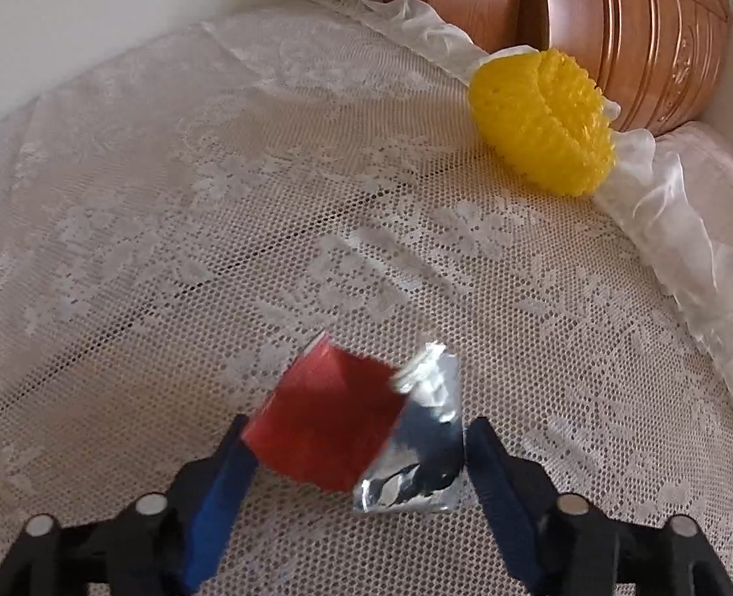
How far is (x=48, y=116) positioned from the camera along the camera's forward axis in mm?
207

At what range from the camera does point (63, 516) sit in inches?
3.72

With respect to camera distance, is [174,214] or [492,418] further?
[174,214]

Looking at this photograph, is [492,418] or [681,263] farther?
[681,263]

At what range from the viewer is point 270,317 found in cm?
14.0

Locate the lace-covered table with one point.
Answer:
[104,230]

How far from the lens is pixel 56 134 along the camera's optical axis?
19.3cm

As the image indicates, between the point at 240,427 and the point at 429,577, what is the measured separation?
0.242 feet

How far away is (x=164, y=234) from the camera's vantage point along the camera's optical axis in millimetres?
153

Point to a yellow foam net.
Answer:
[542, 121]

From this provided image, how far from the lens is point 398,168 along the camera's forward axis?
0.593 feet

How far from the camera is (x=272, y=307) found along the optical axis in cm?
14.1

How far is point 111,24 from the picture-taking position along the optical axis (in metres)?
0.24

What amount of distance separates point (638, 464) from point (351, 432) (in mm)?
120

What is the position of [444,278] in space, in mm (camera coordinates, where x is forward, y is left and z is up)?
(154, -30, 8)

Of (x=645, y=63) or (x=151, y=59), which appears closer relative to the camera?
(x=151, y=59)

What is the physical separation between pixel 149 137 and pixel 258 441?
18.1 centimetres

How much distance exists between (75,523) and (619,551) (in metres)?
0.16

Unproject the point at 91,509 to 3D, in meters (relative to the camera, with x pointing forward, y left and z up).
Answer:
(0.098, 0.092, -0.069)
